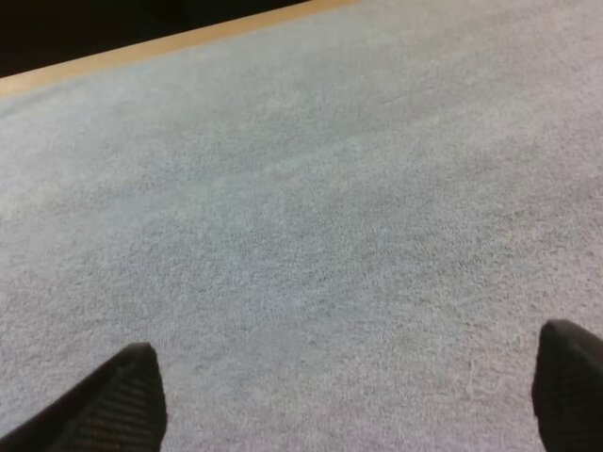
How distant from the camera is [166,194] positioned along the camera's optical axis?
0.492 metres

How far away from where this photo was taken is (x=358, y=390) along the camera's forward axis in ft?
1.136

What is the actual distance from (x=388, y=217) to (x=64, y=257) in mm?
256

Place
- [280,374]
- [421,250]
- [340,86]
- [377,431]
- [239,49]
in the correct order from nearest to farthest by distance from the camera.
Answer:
[377,431], [280,374], [421,250], [340,86], [239,49]

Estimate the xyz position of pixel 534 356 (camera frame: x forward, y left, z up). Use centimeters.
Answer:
(34.6, -13.2, -7.2)

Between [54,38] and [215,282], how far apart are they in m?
0.462

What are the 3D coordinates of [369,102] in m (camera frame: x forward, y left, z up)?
(0.544, -0.053, 0.127)

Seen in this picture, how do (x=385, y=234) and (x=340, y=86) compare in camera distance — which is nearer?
(x=385, y=234)

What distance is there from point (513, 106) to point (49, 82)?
1.623 ft

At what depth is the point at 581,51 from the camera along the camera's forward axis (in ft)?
1.816

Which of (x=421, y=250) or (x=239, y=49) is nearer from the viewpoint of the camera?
(x=421, y=250)

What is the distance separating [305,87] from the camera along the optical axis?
576mm

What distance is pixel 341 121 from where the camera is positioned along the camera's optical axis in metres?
0.529

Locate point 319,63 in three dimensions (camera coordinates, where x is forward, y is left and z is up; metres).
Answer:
(0.602, -0.007, 0.181)

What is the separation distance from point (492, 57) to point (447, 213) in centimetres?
21.8

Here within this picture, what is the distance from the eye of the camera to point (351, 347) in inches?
14.45

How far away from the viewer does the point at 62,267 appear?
17.64 inches

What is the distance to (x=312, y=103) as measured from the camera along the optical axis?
0.556 m

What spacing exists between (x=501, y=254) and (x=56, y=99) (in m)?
0.489

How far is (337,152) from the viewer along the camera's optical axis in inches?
19.72

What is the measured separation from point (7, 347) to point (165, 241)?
13.1 cm

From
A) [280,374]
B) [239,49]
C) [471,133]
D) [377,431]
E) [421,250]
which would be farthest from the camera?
[239,49]

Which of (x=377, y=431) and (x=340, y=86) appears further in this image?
(x=340, y=86)
